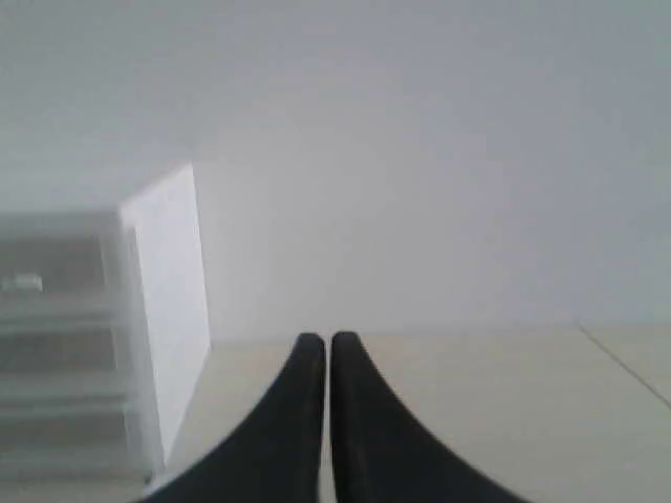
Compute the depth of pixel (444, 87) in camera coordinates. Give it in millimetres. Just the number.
626

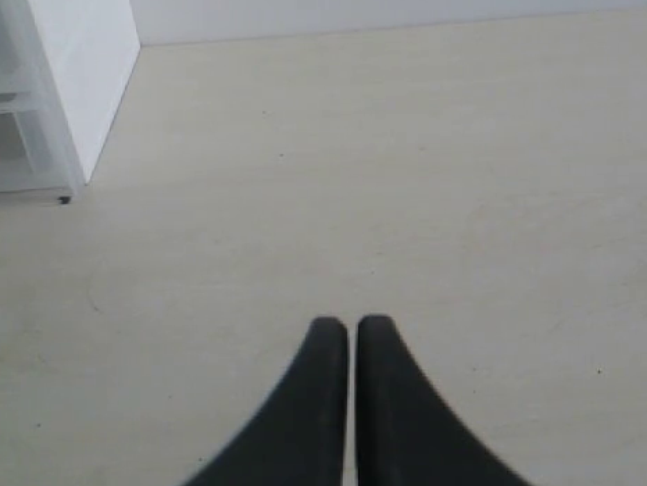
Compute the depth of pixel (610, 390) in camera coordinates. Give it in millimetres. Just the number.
323

